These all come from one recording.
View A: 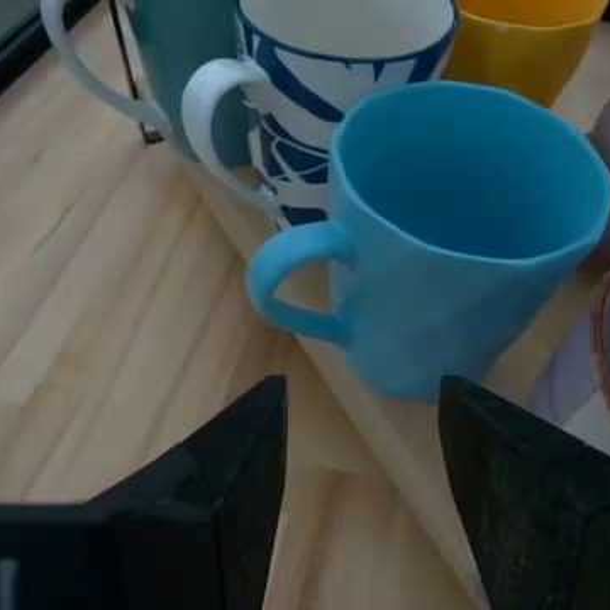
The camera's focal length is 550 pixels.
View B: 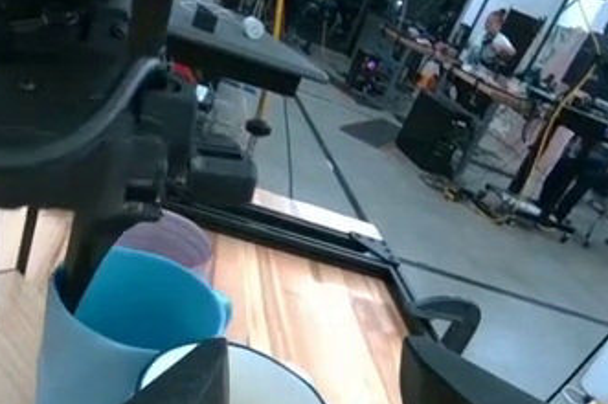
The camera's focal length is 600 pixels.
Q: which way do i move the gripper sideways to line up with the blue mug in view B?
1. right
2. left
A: 2. left
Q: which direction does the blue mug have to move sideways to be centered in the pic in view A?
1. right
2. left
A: 2. left
